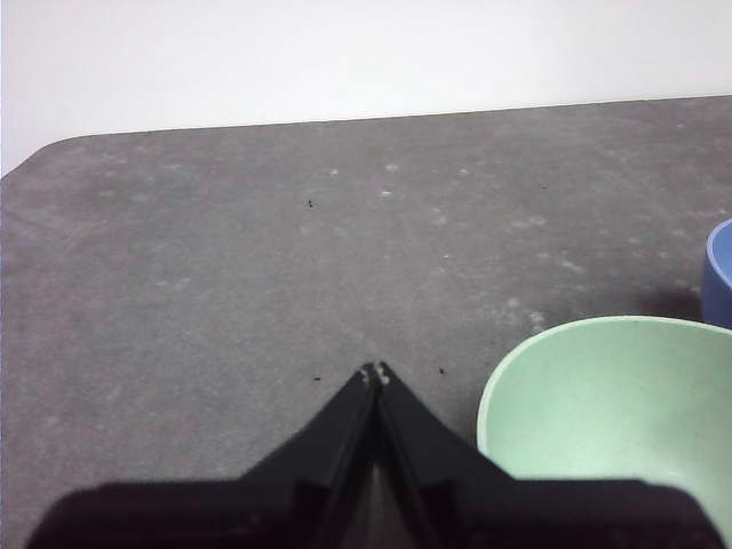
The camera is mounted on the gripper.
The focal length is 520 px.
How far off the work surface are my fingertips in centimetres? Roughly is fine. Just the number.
12

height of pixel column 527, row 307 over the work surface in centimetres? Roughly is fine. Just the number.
0

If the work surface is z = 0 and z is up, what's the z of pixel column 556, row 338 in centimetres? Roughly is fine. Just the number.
7

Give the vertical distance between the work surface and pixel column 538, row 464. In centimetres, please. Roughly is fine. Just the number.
3

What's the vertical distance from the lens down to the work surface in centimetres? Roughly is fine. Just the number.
22

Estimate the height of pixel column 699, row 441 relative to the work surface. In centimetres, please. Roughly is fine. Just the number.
3

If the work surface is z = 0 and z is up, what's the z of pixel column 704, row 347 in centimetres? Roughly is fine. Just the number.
7

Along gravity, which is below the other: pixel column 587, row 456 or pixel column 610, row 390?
pixel column 587, row 456

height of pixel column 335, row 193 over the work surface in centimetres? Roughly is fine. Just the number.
0

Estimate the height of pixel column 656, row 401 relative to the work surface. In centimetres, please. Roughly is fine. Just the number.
4

